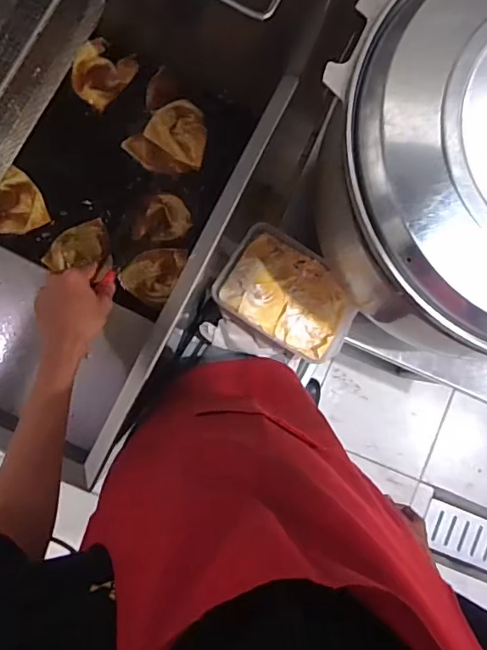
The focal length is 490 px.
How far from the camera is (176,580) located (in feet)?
0.849

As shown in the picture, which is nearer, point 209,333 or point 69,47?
point 69,47

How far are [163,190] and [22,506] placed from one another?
0.517m

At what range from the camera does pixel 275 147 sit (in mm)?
1021

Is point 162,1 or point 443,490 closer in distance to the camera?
point 162,1

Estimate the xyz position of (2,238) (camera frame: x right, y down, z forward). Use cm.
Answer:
(-38.7, -14.0, 79.2)

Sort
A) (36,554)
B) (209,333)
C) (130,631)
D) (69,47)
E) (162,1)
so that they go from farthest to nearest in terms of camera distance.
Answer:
(209,333), (162,1), (69,47), (36,554), (130,631)

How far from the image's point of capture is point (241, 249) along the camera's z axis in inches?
34.84

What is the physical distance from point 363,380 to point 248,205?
2.028 feet

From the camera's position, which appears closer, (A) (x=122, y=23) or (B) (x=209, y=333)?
(A) (x=122, y=23)

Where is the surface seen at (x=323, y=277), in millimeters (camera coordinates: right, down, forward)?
(144, -85, 888)

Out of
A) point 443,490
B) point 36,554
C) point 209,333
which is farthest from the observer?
point 443,490

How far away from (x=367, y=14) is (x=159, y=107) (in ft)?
1.176

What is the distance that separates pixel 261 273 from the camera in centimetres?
87.4

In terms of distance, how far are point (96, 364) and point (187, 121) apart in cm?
41.5

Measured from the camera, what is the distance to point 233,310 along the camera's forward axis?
2.875 feet

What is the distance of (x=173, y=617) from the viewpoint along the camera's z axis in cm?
23.6

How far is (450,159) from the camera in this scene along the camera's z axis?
515mm

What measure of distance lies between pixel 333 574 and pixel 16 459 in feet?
1.146

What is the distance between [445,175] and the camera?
514 millimetres

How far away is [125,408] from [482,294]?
0.437 metres

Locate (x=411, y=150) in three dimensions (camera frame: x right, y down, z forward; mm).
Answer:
(175, -182, 513)

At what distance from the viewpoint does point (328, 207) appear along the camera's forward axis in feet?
2.412
